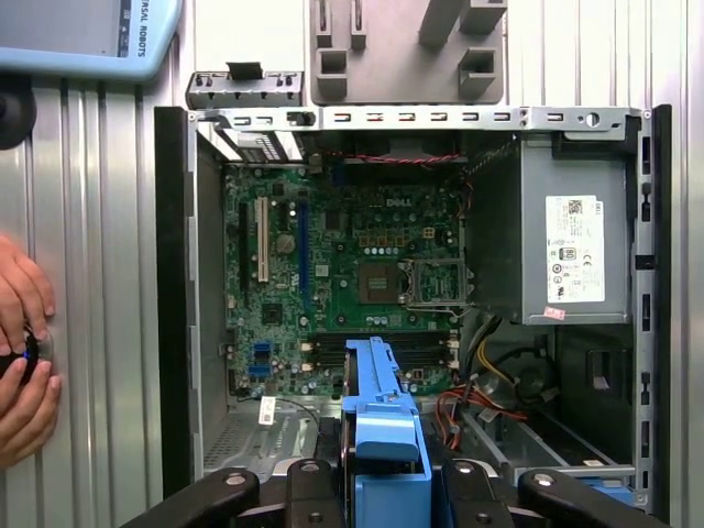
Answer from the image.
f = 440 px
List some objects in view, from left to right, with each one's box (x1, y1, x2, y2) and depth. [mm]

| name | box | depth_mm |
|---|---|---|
| light blue teach pendant | [0, 0, 182, 81] | 432 |
| green motherboard | [224, 165, 468, 397] | 453 |
| black plastic bracket | [314, 417, 341, 479] | 127 |
| gray power supply | [468, 136, 630, 324] | 316 |
| black plastic bracket | [552, 117, 641, 160] | 305 |

